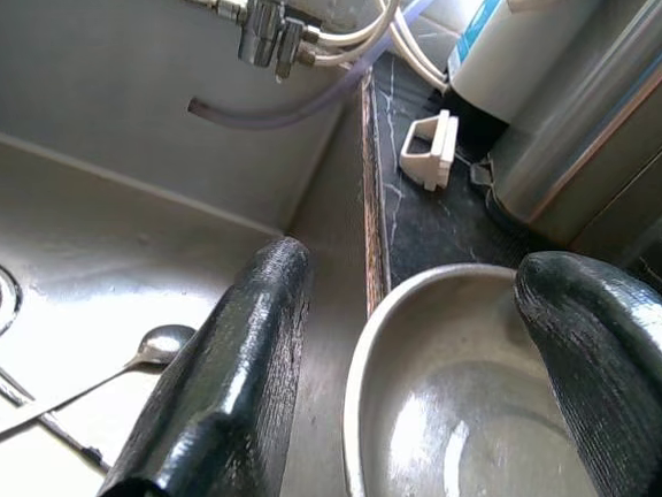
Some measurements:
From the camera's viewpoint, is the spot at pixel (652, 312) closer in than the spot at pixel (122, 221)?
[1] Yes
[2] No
1
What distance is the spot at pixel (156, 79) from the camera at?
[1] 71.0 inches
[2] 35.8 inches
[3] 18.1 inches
3
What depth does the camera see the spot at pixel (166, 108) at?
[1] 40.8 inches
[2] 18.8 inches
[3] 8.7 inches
2
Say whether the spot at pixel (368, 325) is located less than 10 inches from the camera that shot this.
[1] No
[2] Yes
2
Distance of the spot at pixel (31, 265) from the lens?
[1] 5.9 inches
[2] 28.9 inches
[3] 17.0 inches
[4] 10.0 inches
3
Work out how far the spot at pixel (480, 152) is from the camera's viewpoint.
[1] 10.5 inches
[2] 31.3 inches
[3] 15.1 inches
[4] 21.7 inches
3
